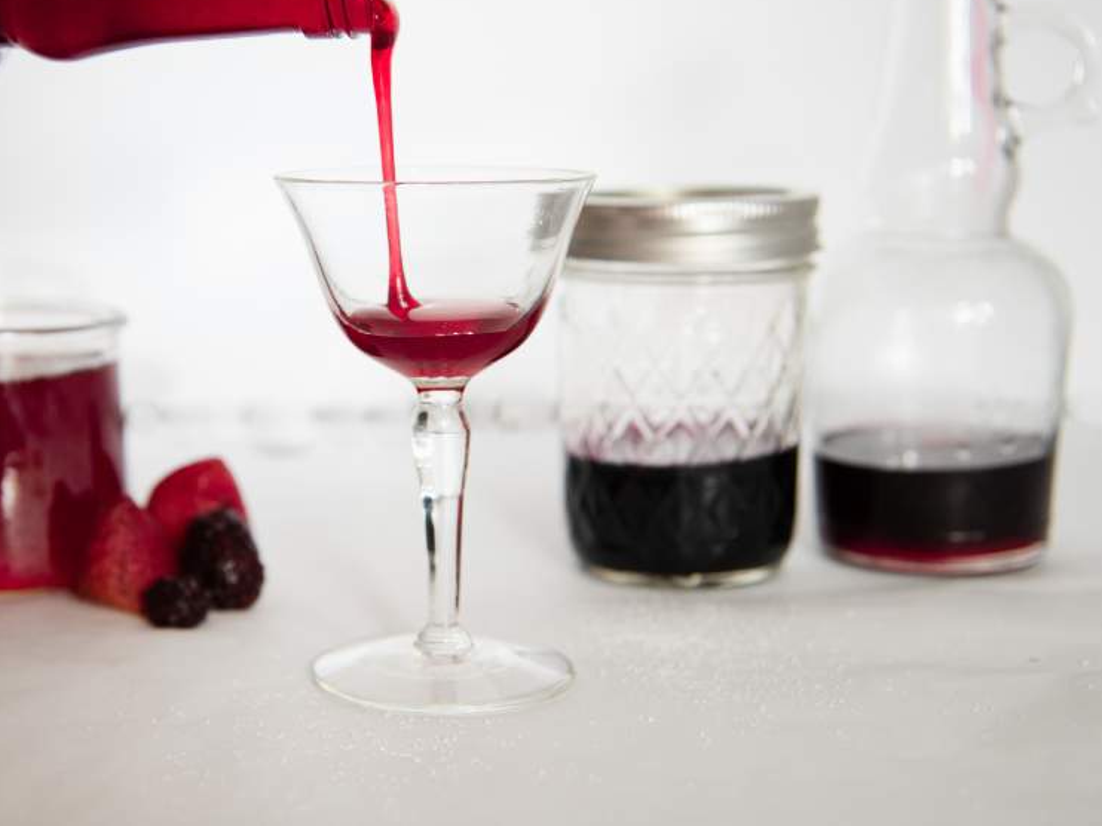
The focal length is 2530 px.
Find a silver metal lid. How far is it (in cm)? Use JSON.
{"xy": [697, 226], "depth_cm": 72.2}
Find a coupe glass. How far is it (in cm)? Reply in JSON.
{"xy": [438, 342], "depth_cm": 65.4}
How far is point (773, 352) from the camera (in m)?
0.744
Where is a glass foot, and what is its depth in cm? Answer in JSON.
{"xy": [441, 679], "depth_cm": 65.5}
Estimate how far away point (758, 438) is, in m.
0.738
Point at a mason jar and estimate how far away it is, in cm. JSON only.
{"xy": [685, 382], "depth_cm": 74.1}
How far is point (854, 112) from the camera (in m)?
0.941
